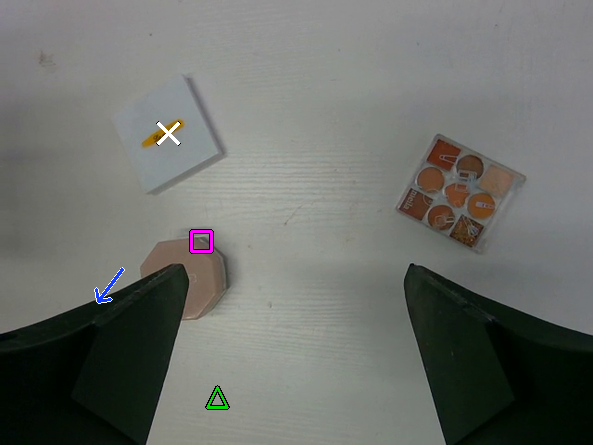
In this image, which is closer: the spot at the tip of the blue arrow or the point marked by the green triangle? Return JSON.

{"answer": "spot at the tip of the blue arrow"}

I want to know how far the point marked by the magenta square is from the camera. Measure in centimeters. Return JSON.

{"answer_cm": 29.3}

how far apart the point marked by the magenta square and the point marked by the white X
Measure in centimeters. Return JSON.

{"answer_cm": 9.4}

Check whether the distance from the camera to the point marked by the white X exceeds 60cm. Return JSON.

{"answer": false}

